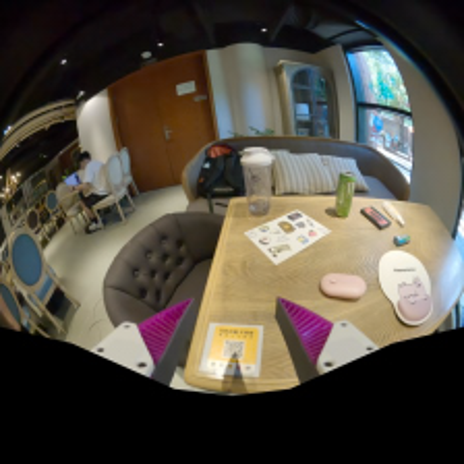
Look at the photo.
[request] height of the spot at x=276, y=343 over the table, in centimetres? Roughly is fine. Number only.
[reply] 0
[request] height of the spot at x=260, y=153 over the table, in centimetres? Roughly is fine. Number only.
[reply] 20
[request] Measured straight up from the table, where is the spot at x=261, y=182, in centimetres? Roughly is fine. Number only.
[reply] 12
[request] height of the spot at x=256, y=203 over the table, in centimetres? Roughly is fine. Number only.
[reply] 5
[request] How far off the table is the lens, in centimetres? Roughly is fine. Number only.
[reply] 33
